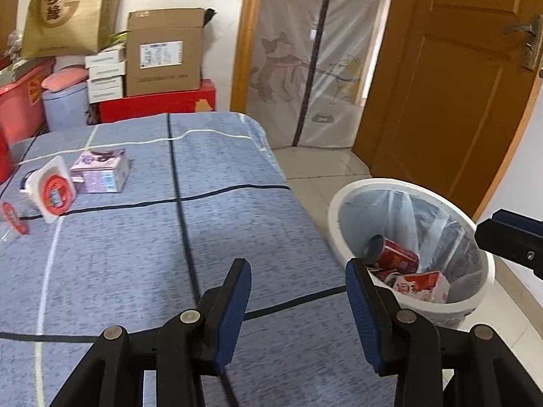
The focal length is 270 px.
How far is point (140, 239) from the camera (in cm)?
23.4
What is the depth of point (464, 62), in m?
0.743
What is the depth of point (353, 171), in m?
1.510
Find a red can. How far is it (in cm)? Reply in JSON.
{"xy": [385, 252], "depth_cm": 38.4}
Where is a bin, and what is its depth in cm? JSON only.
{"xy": [414, 217], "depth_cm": 42.1}
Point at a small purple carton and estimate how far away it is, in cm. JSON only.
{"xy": [97, 171], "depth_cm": 25.5}
